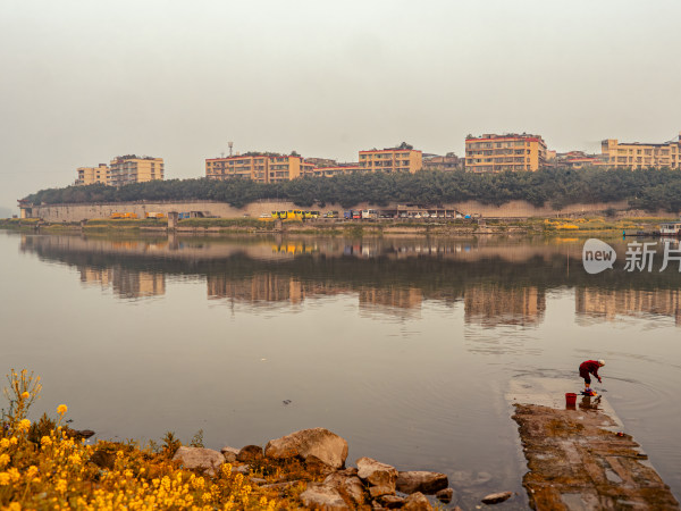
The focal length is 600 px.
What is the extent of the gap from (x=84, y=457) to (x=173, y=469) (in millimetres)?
1709

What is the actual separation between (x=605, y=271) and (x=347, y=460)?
42.2 m

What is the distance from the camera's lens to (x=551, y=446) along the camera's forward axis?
13343 millimetres

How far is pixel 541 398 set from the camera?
1716 centimetres

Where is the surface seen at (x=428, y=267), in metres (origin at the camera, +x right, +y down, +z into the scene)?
(8.11, 1.11, 54.86)

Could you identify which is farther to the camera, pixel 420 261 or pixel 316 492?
pixel 420 261

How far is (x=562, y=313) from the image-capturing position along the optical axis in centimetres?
3050

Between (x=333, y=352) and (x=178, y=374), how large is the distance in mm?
5814

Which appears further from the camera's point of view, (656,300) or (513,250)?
(513,250)

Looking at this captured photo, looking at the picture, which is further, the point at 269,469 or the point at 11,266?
the point at 11,266

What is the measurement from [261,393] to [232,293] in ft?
72.9

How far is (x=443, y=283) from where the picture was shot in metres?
43.4

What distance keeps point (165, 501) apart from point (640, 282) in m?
42.2

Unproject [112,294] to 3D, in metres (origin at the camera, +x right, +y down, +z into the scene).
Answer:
(-15.31, 2.65, 41.71)

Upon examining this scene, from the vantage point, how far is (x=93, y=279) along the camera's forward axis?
166 feet

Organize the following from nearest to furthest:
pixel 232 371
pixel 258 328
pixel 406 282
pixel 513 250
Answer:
1. pixel 232 371
2. pixel 258 328
3. pixel 406 282
4. pixel 513 250

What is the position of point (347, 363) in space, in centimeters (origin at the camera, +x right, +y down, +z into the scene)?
(28, 393, 2181)

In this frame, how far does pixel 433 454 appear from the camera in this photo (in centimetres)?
1363

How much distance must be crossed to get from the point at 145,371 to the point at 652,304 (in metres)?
26.9

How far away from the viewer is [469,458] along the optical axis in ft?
44.0

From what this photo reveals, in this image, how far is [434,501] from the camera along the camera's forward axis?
1154cm

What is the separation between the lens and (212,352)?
24058 millimetres

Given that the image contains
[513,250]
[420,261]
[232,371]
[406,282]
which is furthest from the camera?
[513,250]
